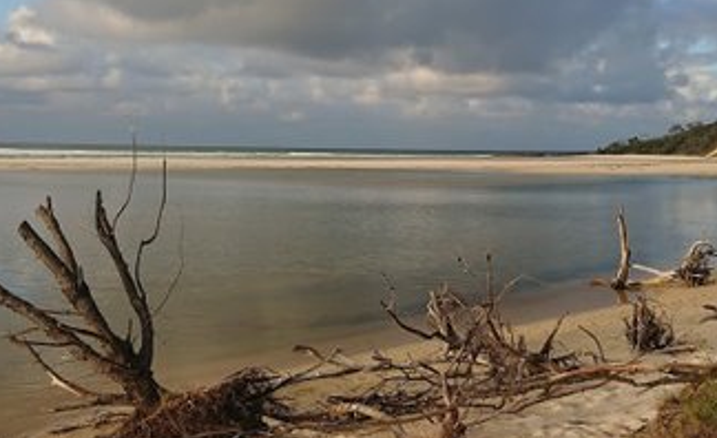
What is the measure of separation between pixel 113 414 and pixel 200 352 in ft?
11.9

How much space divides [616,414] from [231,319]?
8423mm

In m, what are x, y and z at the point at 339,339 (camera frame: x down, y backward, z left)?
(1.80, -14.41, 0.27)

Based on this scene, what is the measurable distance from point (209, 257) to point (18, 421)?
11.9 m

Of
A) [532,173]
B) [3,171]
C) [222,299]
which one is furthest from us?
[532,173]

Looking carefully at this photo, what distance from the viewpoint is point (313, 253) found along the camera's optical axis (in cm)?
2325

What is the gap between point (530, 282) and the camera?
65.1 ft

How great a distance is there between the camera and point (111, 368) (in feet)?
29.9

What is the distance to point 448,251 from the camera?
2372 centimetres

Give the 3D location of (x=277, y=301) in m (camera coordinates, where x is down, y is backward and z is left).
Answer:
(1.47, -17.20, 1.41)

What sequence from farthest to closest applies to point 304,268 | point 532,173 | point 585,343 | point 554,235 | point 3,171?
point 532,173, point 3,171, point 554,235, point 304,268, point 585,343

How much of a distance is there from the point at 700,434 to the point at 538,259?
55.5 feet

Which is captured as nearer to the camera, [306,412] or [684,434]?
[684,434]

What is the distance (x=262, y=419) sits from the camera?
921 centimetres

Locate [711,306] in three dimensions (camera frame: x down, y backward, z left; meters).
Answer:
(1.44, -15.27, -5.77)

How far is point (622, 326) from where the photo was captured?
48.2 feet

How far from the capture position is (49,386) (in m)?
11.8

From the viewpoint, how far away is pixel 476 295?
17966mm

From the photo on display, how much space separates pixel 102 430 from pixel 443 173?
59672 mm

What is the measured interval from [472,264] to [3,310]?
997 cm

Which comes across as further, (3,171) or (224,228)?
(3,171)

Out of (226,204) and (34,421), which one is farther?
(226,204)

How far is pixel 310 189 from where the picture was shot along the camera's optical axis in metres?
46.9
